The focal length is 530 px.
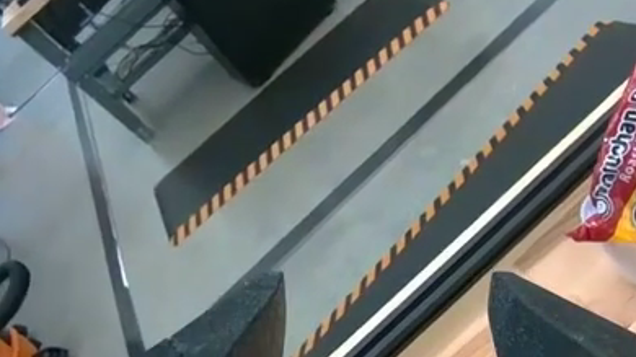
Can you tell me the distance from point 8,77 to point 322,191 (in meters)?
3.99

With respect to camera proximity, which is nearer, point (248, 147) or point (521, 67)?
point (521, 67)

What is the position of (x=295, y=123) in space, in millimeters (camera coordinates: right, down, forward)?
(-87, -223, 2165)

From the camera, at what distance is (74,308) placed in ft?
7.31

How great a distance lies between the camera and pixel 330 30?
2482 millimetres

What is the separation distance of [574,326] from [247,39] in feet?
8.16

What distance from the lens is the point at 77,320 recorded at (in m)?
2.16

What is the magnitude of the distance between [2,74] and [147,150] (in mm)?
2721

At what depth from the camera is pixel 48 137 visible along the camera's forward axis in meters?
3.72

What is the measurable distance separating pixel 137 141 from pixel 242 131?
820 millimetres

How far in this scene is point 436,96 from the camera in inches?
71.00

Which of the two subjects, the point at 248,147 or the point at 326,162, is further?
the point at 248,147

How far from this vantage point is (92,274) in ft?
7.58

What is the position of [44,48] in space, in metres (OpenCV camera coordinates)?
(-1.317, -0.628, 2.625)

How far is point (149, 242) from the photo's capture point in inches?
87.12

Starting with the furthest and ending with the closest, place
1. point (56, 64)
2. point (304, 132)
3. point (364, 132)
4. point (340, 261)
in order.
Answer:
point (56, 64) > point (304, 132) > point (364, 132) > point (340, 261)

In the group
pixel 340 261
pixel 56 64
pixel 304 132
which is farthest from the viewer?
pixel 56 64

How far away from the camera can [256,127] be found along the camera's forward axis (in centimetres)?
230.5

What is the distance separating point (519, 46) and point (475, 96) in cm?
24.0

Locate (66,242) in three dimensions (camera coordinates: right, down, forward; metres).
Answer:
(-1.235, 0.314, 2.628)

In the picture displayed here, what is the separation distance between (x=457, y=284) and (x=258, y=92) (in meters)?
2.19

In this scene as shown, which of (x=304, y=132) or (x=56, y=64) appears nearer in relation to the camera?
(x=304, y=132)

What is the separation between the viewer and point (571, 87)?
148.0cm
